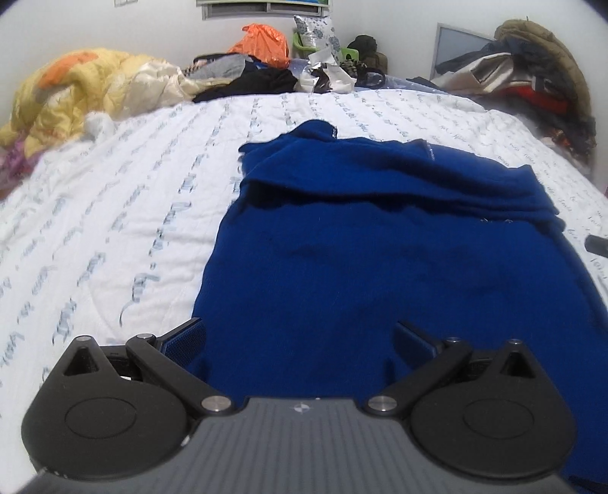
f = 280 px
- What is the depth value of point (x=401, y=67)? Round it.
- 219 centimeters
- what is distance of point (x=288, y=165) to the camera
Round it.
- 29 centimeters
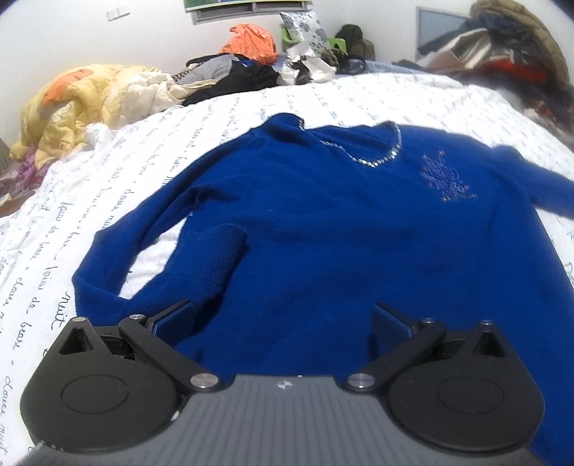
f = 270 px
- What is the depth value of point (x=240, y=14)? Round it.
- 166 centimeters
- what is distance of point (x=221, y=337) to the camera
Round it.
- 17 centimeters
